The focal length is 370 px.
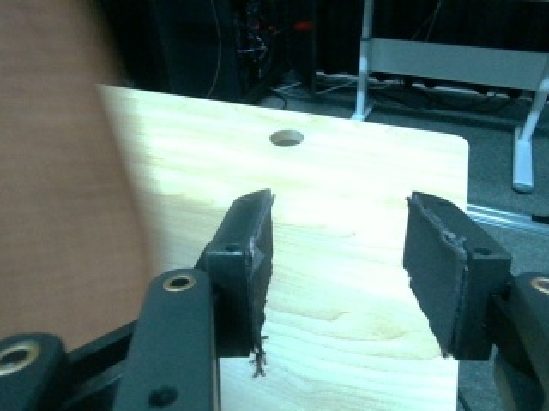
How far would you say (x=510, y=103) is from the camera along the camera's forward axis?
1.900 m

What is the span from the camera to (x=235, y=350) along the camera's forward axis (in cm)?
7.8

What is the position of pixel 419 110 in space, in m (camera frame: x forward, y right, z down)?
(1.900, 0.761, -0.500)

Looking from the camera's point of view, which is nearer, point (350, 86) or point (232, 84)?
point (232, 84)

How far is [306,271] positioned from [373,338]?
0.289 feet

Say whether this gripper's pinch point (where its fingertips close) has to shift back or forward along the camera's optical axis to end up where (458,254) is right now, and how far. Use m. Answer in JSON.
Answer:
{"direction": "back", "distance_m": 0.040}

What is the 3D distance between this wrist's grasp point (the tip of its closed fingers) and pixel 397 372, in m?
0.208

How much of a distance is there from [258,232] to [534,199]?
5.102 ft

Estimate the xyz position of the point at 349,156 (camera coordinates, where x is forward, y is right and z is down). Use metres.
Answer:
(0.498, 0.101, -0.066)

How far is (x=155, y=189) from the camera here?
0.474 metres

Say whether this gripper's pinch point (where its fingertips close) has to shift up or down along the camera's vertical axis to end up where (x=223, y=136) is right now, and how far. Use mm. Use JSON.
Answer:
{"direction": "up", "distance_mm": 110}

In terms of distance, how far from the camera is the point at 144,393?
0.155 feet

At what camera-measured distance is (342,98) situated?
2.054 metres

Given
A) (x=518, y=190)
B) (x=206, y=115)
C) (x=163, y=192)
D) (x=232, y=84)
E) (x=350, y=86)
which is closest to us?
(x=163, y=192)

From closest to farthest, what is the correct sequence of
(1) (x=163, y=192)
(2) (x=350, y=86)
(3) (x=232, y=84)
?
(1) (x=163, y=192)
(3) (x=232, y=84)
(2) (x=350, y=86)

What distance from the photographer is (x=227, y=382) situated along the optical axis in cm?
27.3

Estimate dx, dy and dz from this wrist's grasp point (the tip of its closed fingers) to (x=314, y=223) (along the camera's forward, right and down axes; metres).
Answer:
(0.288, 0.026, 0.013)

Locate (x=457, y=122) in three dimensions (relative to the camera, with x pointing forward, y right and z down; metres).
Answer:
(1.781, 0.907, -0.414)

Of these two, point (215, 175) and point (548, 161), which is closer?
point (215, 175)

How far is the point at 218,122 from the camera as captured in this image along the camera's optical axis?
0.603 m

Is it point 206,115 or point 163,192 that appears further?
point 206,115

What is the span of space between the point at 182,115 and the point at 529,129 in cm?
153.1

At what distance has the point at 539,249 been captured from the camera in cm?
110.5

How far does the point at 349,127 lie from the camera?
561mm

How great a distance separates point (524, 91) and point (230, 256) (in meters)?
2.299

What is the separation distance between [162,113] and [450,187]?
0.471 meters

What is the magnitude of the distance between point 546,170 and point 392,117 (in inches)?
28.96
